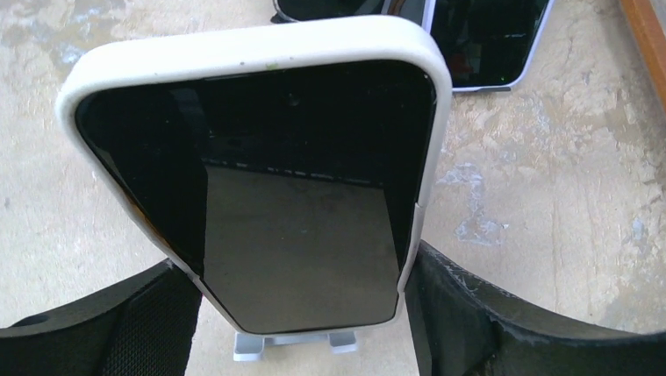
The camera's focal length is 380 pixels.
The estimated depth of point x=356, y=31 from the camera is 6.5 cm.
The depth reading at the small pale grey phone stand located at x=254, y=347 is 20.3 cm.
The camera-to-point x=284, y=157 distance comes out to 8.0 cm.
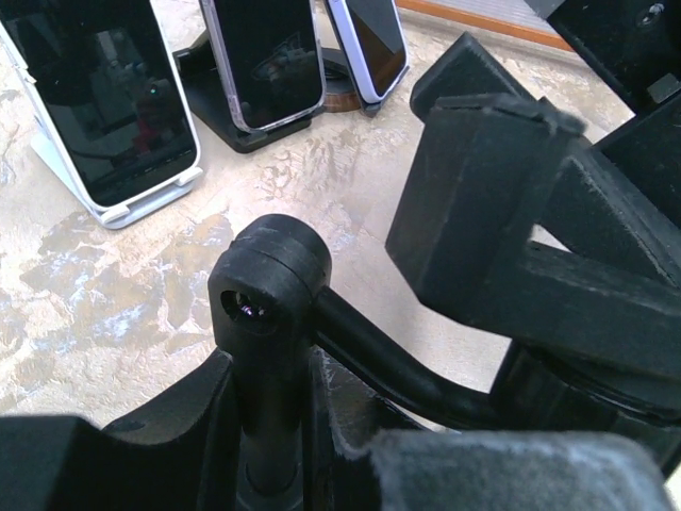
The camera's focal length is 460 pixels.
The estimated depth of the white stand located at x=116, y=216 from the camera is 25.1 cm.
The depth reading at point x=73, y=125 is 22.0 cm.
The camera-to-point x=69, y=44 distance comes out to 20.7 cm.
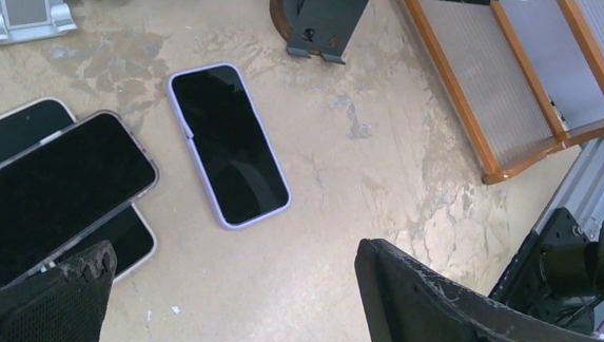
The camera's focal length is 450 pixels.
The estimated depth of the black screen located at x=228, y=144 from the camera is 41.1 cm.
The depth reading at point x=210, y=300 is 37.6 cm.
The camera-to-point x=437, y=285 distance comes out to 10.6 cm.
